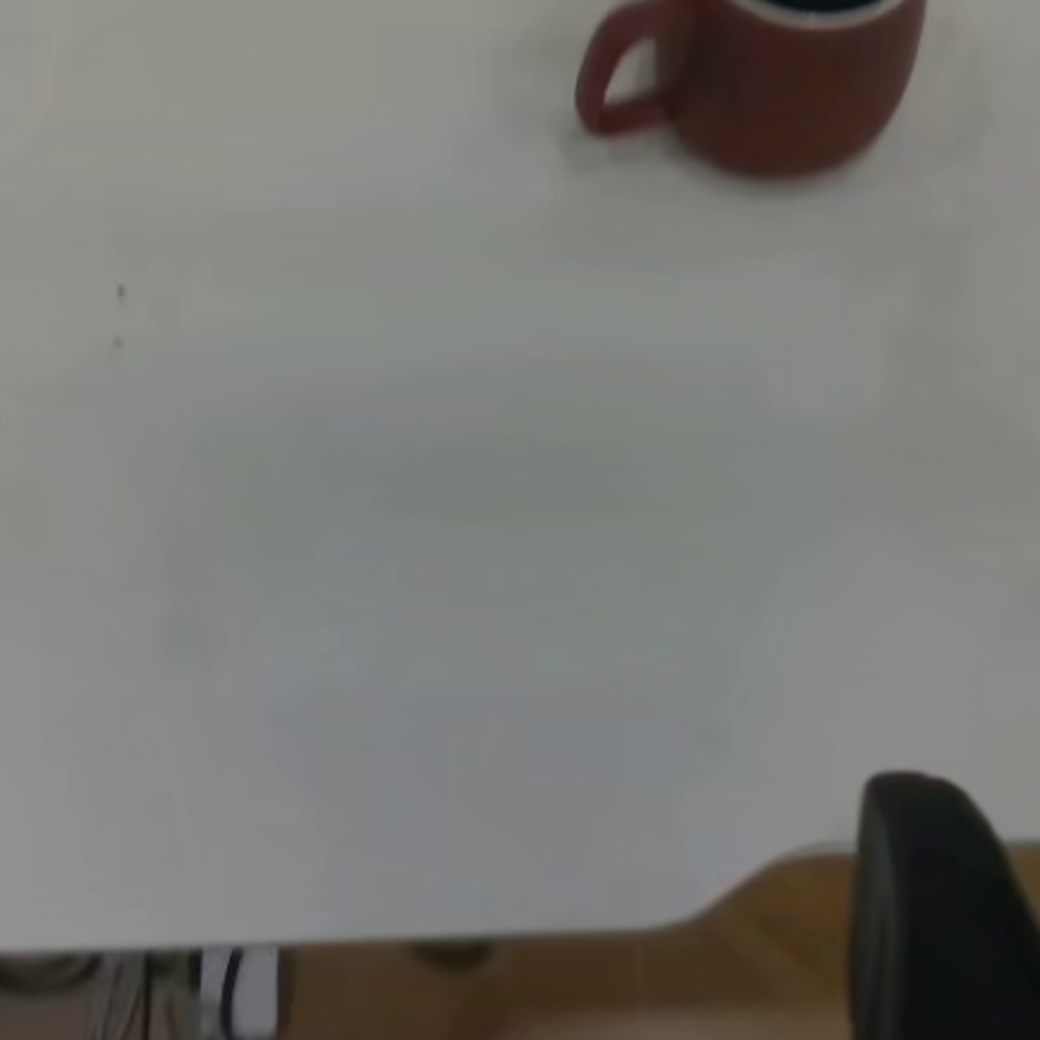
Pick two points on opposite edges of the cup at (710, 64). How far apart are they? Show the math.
True size ≈ 11.5 cm
Edges: (582, 64), (914, 64)
Apparent size = 914 − 582 = 332 px
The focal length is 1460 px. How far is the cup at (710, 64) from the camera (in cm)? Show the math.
Depth = focal length × true size / apparent size = 1460 × 11.5 / 332 = 50.6 cm
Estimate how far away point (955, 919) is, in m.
0.097
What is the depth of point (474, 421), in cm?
50.9
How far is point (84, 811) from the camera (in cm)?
46.4
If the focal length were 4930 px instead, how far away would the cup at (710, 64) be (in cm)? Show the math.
Depth = focal length × true size / apparent size = 4930 × 11.5 / 332 = 170.8 cm
